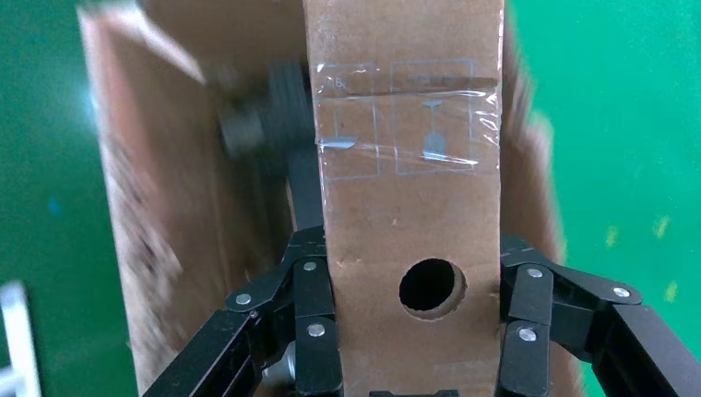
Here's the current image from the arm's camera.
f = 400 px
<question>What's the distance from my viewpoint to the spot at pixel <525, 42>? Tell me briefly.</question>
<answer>The z-distance from the camera to the spot at pixel <525, 42> is 43.2 centimetres.</answer>
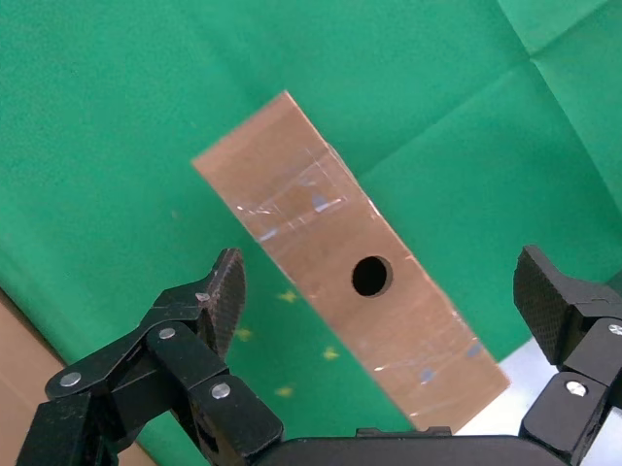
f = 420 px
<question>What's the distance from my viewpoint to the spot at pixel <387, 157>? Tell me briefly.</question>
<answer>The z-distance from the camera to the spot at pixel <387, 157> is 42.1 centimetres.</answer>
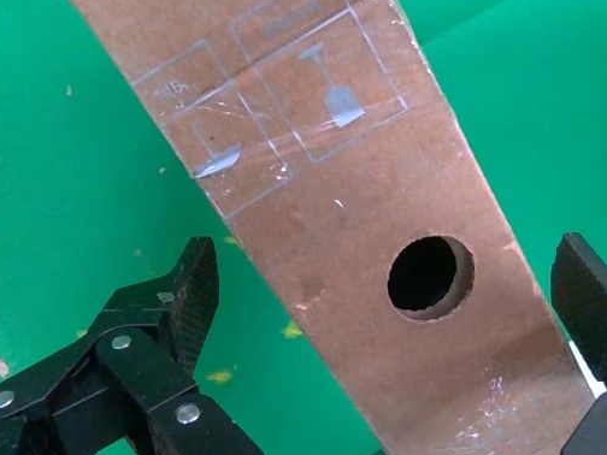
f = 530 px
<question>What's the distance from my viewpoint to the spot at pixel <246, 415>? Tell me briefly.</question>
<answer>The z-distance from the camera to the spot at pixel <246, 415> is 39.8 centimetres.</answer>
